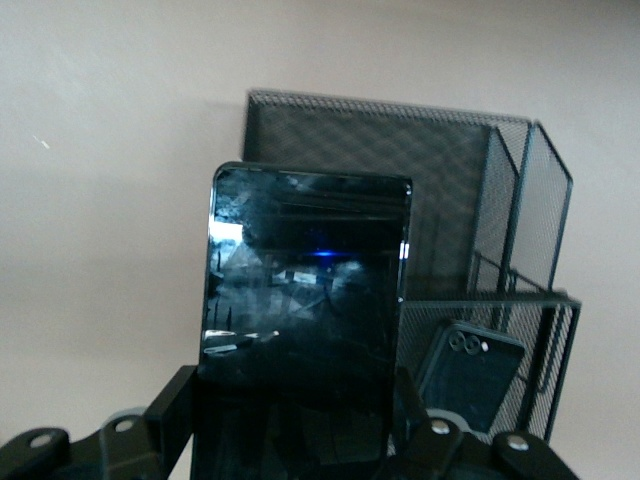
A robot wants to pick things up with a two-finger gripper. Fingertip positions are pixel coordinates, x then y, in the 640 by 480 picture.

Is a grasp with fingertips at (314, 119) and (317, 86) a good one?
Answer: Yes

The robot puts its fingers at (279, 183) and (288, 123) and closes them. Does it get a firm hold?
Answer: No

